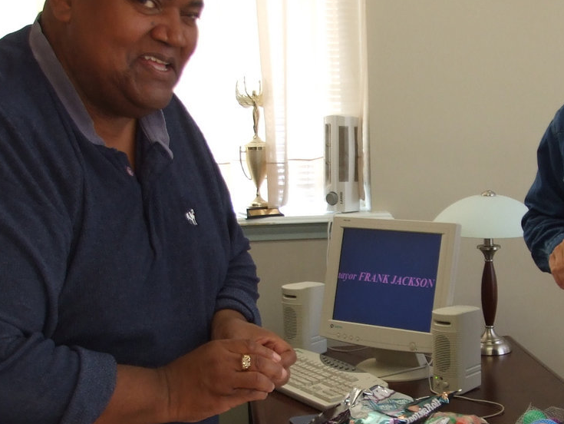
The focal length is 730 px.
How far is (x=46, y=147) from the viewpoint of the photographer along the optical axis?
1.00m

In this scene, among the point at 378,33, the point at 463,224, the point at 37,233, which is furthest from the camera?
the point at 378,33

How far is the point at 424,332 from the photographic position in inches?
75.1

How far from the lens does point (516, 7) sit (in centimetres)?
256

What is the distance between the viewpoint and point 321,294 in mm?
2225

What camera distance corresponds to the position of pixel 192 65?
2.71 m

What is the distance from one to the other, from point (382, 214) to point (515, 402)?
981 millimetres

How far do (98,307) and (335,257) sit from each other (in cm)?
115

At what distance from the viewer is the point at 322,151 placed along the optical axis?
9.06 feet

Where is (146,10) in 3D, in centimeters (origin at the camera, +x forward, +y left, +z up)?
(106, 19, 28)

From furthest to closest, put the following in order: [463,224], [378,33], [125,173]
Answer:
[378,33] → [463,224] → [125,173]

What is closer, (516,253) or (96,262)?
(96,262)

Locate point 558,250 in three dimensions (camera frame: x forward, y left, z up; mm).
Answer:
(1395, -544, -74)

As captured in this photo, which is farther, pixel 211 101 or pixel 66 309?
pixel 211 101

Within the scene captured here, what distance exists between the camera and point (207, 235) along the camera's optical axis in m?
1.24

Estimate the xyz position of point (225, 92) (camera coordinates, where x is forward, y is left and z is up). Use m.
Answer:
(2.76, 0.20, 0.44)

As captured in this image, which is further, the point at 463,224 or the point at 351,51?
the point at 351,51

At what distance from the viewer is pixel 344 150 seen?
259 centimetres

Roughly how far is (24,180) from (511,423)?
113cm

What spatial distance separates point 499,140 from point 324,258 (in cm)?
76

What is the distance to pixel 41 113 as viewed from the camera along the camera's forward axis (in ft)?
3.37

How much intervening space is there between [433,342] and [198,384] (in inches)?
36.9

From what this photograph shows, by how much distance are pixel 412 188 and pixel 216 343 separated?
166cm
